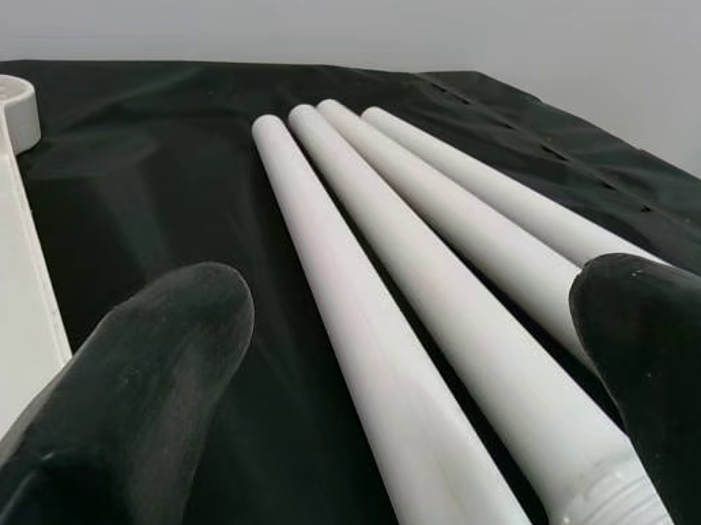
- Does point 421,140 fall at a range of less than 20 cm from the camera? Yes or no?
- no
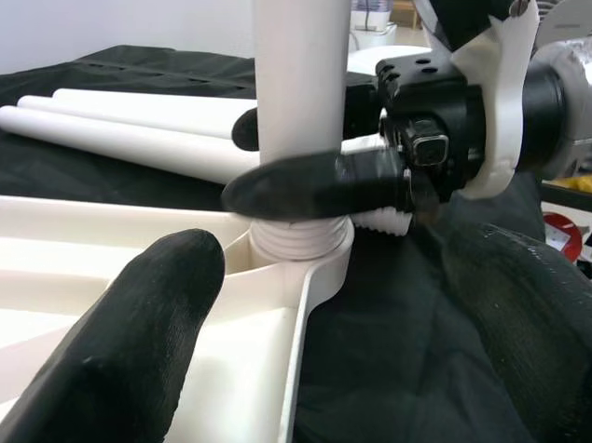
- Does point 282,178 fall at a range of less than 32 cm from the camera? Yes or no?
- yes
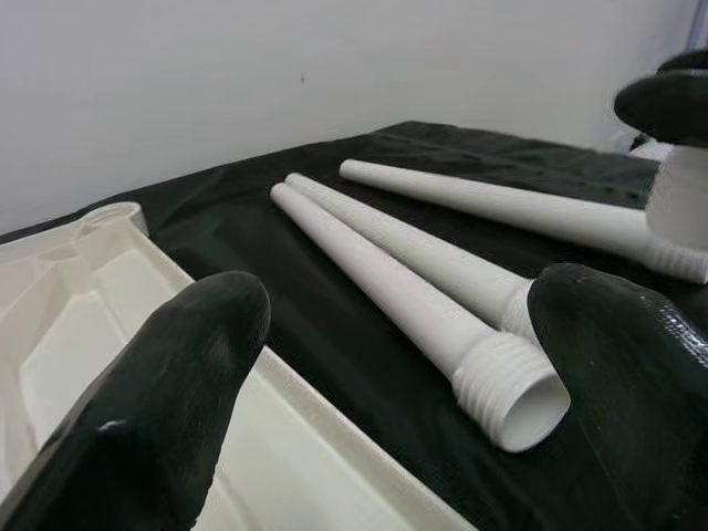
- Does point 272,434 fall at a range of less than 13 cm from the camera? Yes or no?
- no
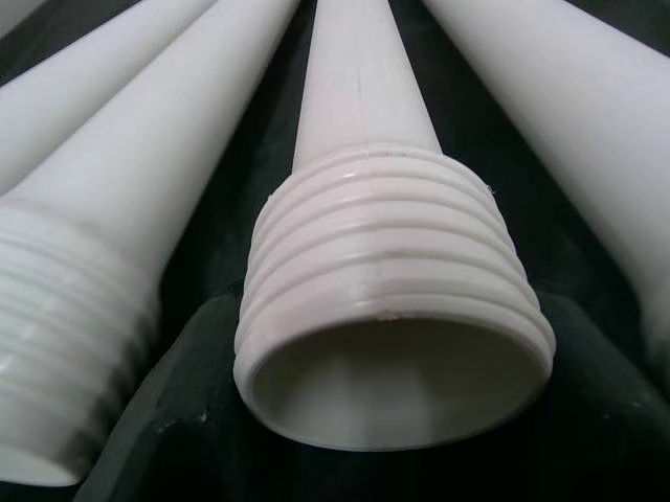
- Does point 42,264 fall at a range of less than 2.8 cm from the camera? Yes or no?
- no
